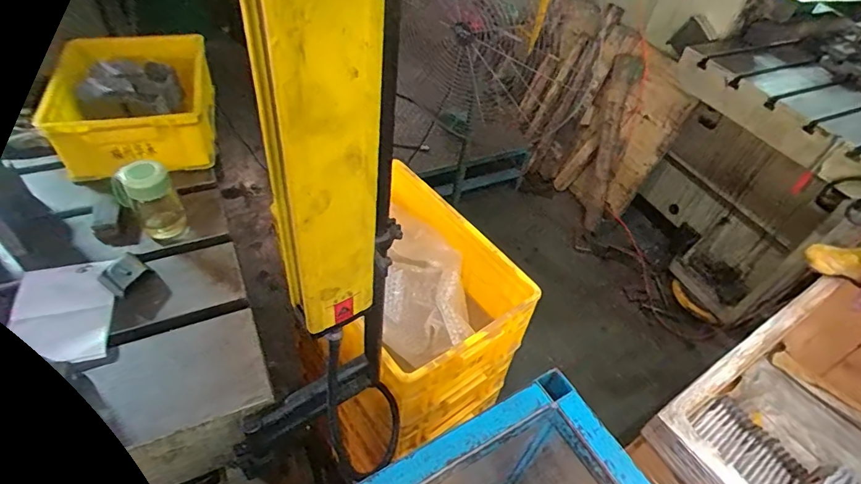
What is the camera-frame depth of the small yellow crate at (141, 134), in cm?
95.6
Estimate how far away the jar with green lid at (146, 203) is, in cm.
78.4
